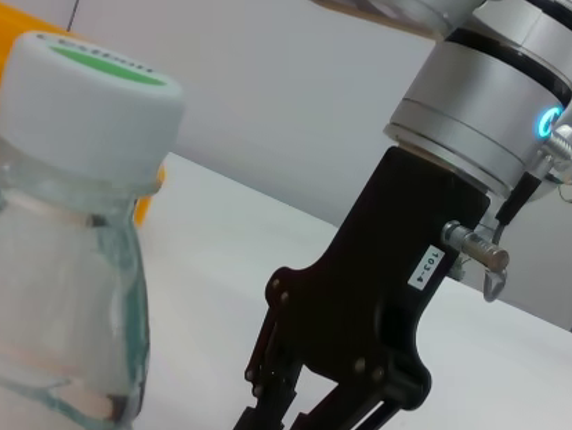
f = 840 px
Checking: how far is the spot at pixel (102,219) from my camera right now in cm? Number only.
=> 15.0
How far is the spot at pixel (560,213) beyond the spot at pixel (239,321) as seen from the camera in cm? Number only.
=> 150.1
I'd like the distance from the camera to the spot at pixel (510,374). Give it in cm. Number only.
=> 61.5
